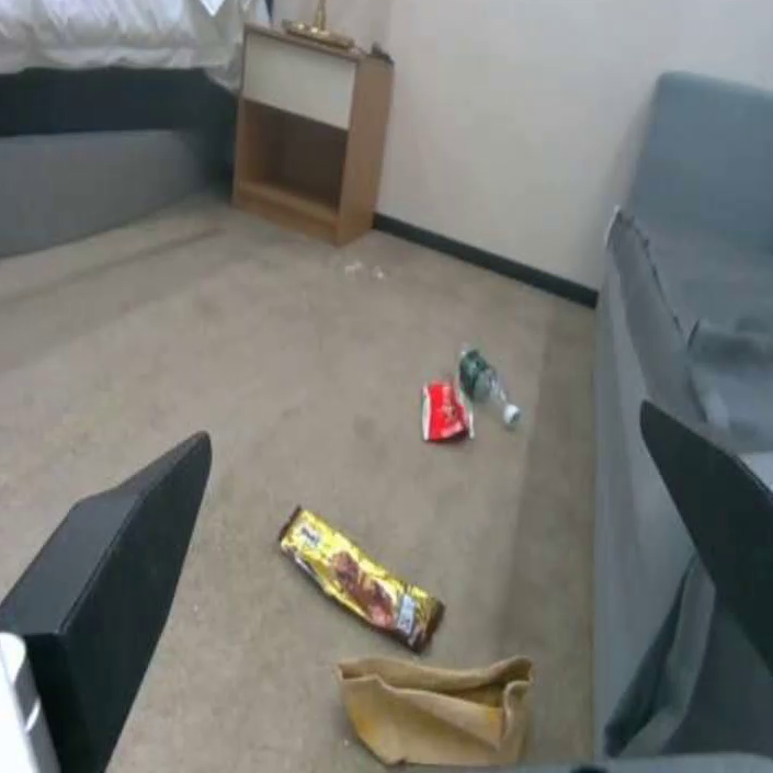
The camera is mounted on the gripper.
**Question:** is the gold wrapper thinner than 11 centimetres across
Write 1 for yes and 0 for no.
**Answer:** 1

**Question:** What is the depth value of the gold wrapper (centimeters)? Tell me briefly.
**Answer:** 62.2 centimetres.

